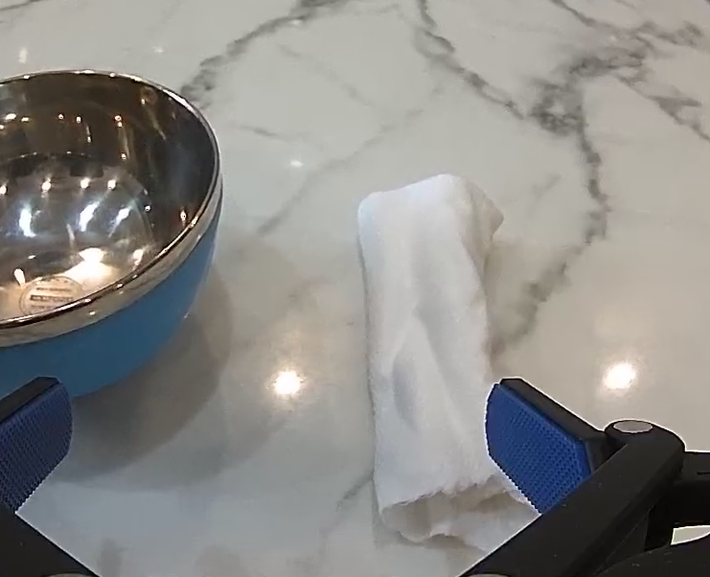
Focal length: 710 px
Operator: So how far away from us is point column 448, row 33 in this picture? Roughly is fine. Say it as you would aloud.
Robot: Forty-four centimetres
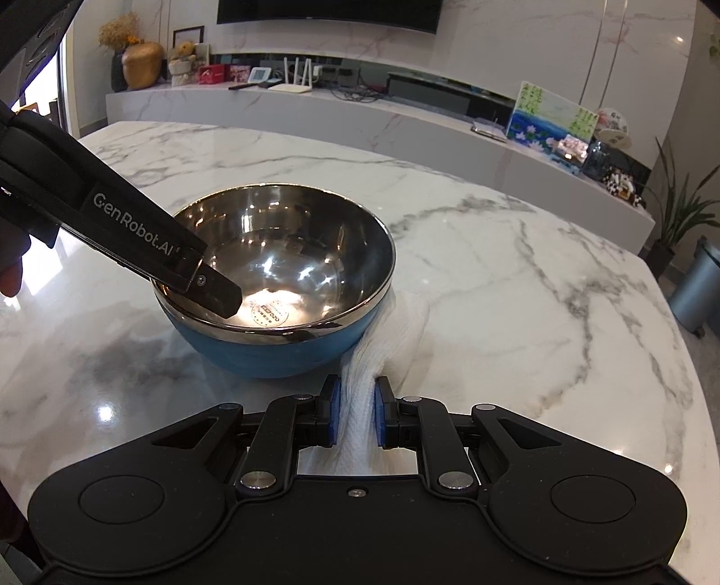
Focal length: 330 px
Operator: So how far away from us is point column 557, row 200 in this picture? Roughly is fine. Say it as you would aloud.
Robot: One hundred eighteen centimetres
